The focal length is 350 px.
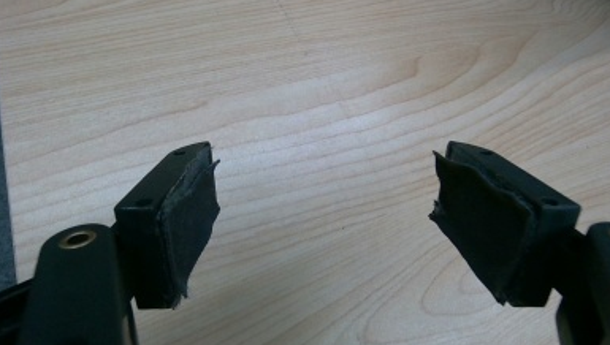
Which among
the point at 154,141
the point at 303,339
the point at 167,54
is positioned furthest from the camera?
the point at 167,54

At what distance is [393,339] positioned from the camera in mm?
142

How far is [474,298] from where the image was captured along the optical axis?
0.16 meters

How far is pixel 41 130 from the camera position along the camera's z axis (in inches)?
6.05

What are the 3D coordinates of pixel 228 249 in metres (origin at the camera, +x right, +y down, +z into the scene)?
(-0.032, 0.033, 0.146)

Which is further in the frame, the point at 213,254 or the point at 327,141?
the point at 327,141

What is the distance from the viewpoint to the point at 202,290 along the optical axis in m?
0.14

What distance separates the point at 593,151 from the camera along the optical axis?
210 mm

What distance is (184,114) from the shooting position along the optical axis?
17.0 centimetres

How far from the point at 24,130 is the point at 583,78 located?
0.34m

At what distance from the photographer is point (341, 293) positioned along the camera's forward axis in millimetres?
146

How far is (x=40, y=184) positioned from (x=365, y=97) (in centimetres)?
16.2

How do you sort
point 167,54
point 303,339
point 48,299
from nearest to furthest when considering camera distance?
point 48,299 → point 303,339 → point 167,54

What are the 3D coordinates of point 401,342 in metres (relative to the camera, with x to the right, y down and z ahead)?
(0.040, 0.071, 0.142)

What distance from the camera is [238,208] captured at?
0.15m

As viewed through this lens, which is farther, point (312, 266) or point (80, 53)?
point (80, 53)

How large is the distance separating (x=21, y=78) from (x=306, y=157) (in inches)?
5.58

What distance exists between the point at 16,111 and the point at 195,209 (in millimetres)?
127

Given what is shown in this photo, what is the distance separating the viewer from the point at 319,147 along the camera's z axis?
17.6 cm

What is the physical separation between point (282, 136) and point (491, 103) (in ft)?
0.44

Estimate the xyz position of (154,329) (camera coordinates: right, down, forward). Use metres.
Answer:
(-0.056, 0.059, 0.128)

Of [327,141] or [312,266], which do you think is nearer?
[312,266]
